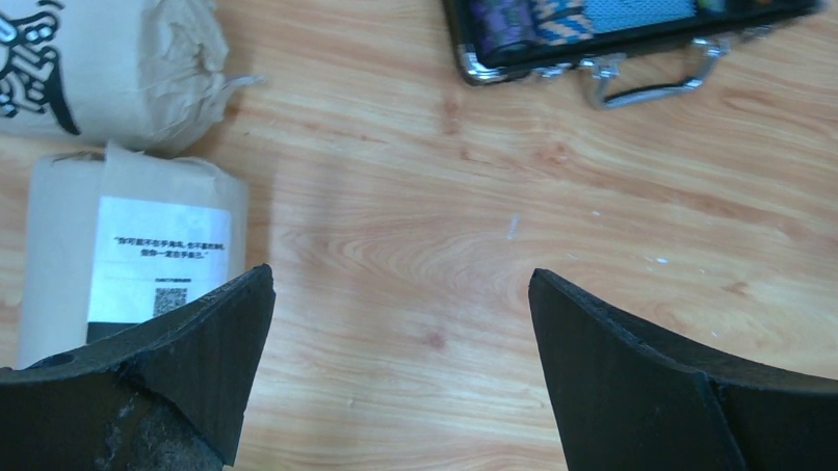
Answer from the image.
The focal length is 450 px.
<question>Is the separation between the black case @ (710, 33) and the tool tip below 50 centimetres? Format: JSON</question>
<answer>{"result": true}</answer>
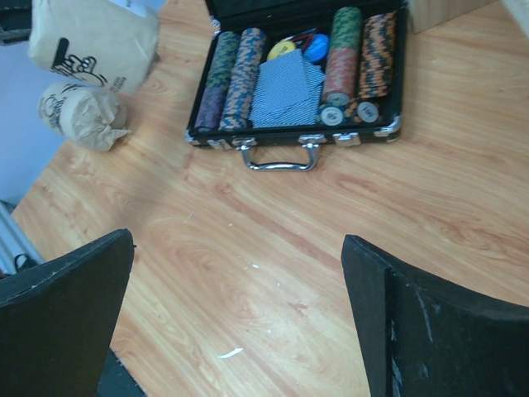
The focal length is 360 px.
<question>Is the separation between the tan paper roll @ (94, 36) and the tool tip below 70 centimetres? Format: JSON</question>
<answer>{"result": true}</answer>
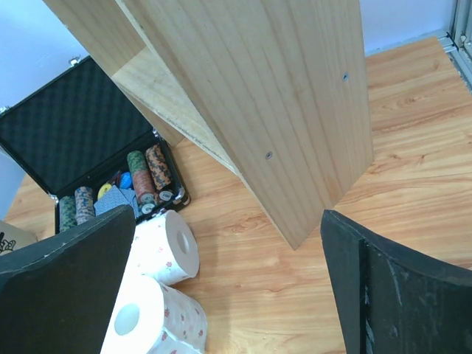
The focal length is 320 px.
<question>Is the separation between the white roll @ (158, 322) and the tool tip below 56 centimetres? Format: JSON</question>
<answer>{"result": true}</answer>
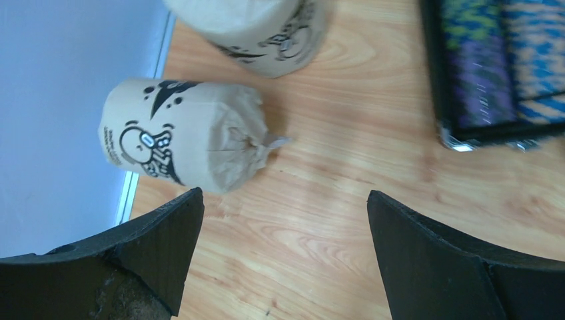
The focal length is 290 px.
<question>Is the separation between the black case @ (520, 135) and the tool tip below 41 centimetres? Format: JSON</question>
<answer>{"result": true}</answer>
